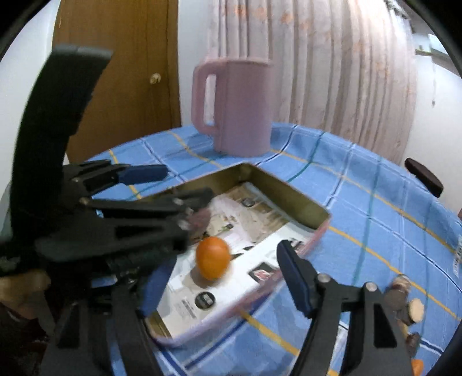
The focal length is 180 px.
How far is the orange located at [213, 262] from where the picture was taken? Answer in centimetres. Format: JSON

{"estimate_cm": 14.7}

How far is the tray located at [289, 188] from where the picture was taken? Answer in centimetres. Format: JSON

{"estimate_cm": 20.9}

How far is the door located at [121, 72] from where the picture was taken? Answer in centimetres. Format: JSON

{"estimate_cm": 65.1}

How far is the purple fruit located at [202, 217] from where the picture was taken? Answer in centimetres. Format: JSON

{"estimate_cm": 18.0}

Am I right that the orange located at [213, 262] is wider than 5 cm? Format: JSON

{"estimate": false}

